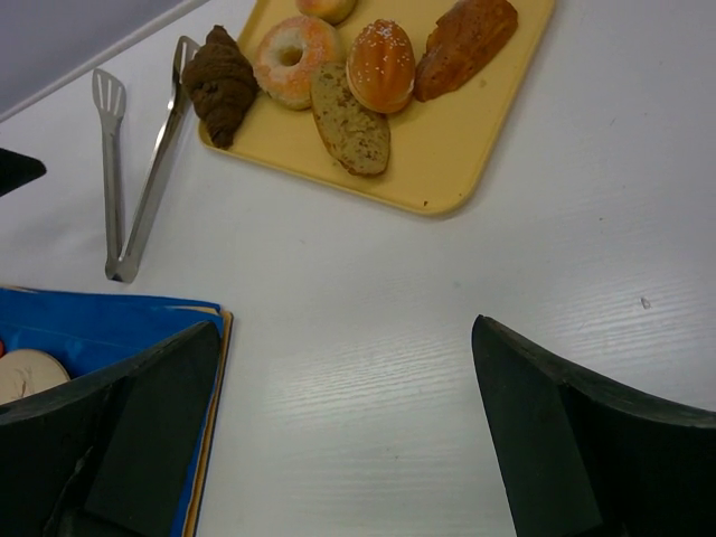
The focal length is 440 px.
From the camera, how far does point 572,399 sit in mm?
78

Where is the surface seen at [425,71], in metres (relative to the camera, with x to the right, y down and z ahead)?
(0.051, -0.158, 0.347)

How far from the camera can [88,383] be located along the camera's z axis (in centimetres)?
9.2

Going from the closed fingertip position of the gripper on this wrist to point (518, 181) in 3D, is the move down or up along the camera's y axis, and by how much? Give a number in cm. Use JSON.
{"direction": "up", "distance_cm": 8.3}

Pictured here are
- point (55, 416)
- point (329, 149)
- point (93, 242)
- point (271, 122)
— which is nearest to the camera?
point (55, 416)

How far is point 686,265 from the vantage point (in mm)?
257

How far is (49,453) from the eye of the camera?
0.229 ft

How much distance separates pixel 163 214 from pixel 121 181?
0.313 ft

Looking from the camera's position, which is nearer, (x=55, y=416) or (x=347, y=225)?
(x=55, y=416)

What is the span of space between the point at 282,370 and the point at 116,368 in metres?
0.26

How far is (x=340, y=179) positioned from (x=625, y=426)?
332 millimetres

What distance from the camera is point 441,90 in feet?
1.14

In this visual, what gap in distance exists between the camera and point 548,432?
86 millimetres

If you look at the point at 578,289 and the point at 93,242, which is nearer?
the point at 578,289

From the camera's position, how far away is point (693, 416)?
0.07 m

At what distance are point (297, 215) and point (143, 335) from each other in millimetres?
189

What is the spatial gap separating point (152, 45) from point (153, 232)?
0.27 meters

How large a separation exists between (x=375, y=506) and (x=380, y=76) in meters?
0.30

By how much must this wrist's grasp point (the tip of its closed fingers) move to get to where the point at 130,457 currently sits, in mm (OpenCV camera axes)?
(-44, 20, -56)

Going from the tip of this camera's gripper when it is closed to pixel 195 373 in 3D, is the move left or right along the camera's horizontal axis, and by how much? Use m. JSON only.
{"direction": "left", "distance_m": 0.042}

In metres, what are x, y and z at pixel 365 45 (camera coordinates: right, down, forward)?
(0.004, -0.172, 0.335)

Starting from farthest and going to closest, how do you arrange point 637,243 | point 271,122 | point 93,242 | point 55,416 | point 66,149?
point 66,149
point 93,242
point 271,122
point 637,243
point 55,416

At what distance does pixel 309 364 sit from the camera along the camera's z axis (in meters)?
0.34

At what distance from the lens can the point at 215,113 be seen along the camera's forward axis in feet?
1.37

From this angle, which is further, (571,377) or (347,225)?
(347,225)

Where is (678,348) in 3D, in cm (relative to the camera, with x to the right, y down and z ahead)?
(18.1, 4.4, 24.9)

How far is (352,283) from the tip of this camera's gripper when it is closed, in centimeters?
19.7
